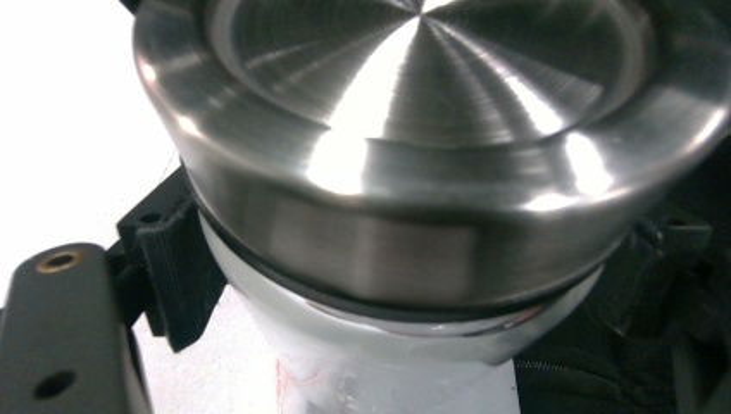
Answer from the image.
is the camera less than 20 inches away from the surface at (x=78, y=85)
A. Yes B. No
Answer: A.
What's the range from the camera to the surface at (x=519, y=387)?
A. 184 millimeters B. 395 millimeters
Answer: A.
